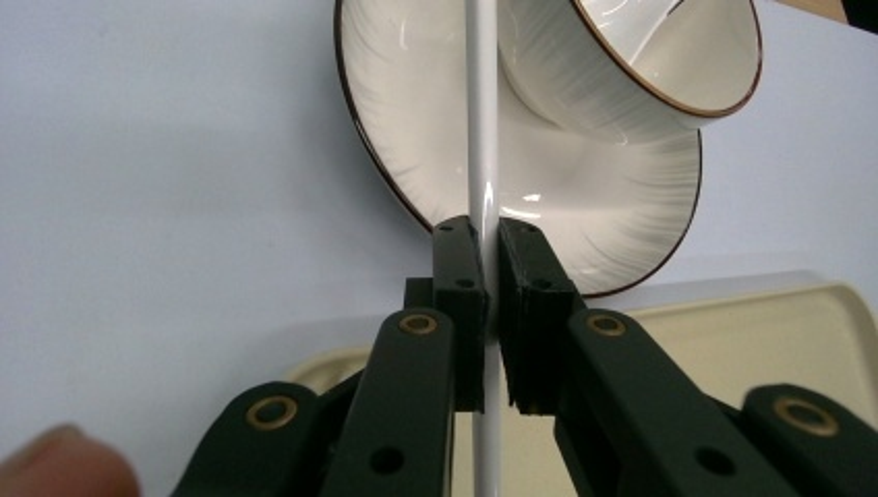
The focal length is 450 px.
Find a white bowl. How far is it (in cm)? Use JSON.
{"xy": [624, 71], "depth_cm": 13.8}
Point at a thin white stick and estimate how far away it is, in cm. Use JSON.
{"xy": [485, 228], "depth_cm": 9.6}
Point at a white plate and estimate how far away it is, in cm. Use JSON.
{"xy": [605, 193], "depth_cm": 21.8}
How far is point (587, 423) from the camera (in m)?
0.066
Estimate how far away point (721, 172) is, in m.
0.278
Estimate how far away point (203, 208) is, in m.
0.149
